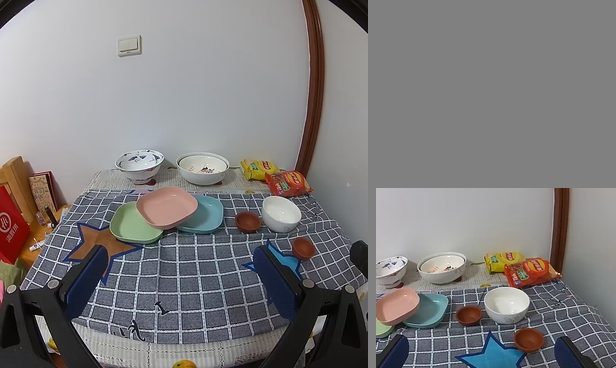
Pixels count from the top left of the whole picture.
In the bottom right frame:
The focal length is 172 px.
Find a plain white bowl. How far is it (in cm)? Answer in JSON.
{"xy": [507, 305], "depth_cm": 49.4}
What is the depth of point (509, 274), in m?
0.596
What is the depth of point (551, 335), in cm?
40.5
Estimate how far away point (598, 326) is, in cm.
40.7
